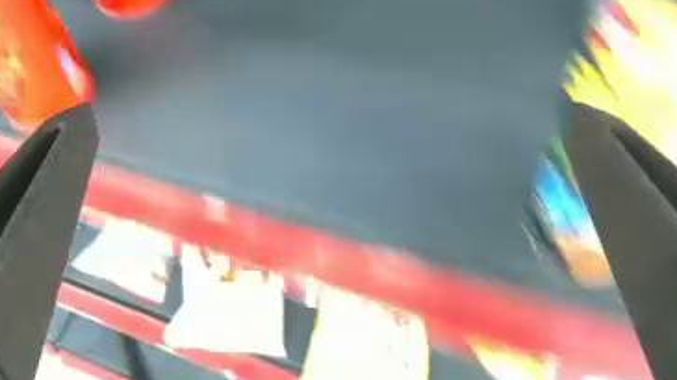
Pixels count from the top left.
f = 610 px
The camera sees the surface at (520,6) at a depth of 44.4 cm.
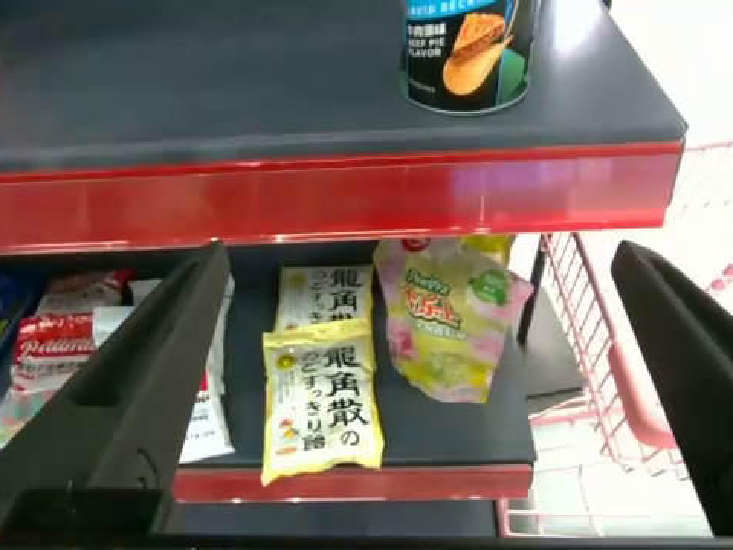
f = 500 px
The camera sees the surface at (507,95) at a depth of 23.8 cm.
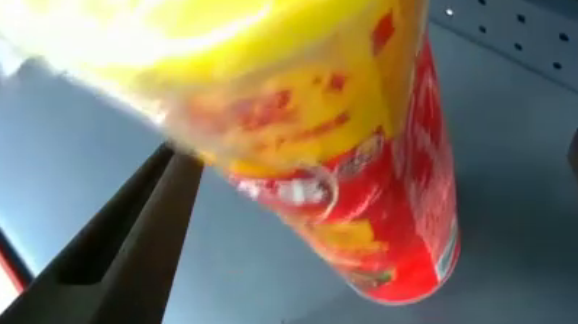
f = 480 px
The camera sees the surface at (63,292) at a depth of 8.0 cm.
